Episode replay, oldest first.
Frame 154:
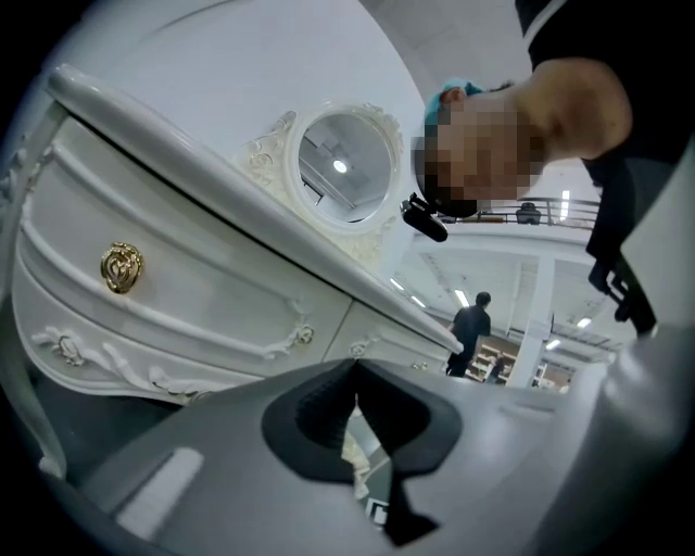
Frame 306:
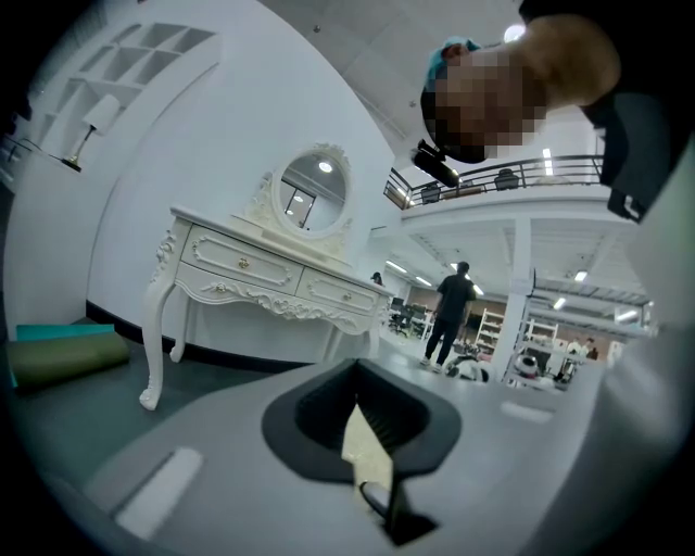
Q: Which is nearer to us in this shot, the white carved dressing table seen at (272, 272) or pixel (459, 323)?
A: the white carved dressing table seen at (272, 272)
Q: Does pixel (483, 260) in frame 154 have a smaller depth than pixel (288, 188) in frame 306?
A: no
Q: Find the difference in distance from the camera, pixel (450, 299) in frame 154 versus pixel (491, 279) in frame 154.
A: approx. 1.82 meters
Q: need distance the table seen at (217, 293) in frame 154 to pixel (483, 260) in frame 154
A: approx. 3.49 meters
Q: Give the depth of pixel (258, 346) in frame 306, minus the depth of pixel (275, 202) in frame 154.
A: 0.81 meters
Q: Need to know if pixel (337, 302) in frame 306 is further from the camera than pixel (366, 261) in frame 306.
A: no
